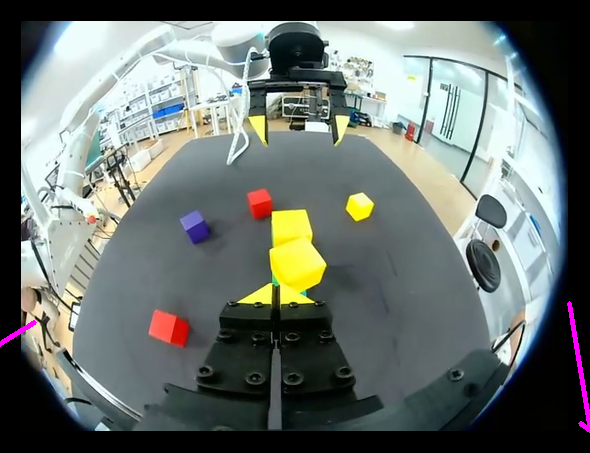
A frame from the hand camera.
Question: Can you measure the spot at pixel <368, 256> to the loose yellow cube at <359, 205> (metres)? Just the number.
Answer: 0.080

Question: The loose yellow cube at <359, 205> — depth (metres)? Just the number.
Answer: 0.259

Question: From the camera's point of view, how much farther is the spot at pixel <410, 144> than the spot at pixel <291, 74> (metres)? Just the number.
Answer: 2.752

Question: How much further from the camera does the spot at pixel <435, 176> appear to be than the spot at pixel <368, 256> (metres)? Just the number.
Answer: 1.781

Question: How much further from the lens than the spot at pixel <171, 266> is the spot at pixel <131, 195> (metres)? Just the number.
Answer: 0.863

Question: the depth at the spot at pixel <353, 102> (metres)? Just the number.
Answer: 3.344

